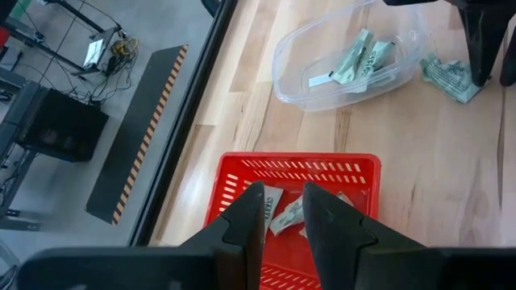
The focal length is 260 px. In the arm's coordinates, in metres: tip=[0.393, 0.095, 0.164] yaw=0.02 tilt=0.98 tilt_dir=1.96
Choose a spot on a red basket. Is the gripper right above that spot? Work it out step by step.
Red basket: pixel (344, 172)
Going straight down, the gripper lands at: (357, 249)
Offset right in the picture: about 0.006 m (as if seen from straight overhead; perspective puts the point's pixel left of the landing spot)
Offset up in the picture: about 0.057 m
Picture right, in the arm's axes = (cos(yaw), sin(yaw)) = (cos(0.02), sin(0.02)) = (1.000, 0.020)
Picture up, in the arm's axes = (-sin(yaw), cos(yaw)) = (-0.020, 1.000)
Move = offset right * picture right + offset up * picture up = 0.006 * (1.000, 0.020) + 0.057 * (-0.020, 1.000) = (0.005, 0.057) m
New position = tip + move = (0.393, 0.095) + (0.005, 0.057) = (0.398, 0.152) m
Length of the move = sqrt(0.005^2 + 0.057^2) = 0.057 m
Lined up (within 0.02 m)? 0.057 >= 0.02, so no
